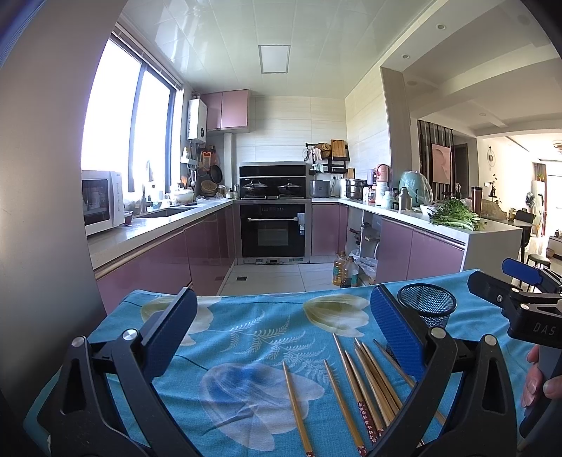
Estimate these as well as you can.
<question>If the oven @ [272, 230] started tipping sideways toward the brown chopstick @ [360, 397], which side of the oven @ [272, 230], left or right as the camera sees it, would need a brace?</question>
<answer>right</answer>
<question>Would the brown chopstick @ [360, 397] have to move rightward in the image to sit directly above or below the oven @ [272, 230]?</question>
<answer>no</answer>
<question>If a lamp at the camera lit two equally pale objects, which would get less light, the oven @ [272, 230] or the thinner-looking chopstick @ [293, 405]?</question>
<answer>the oven</answer>
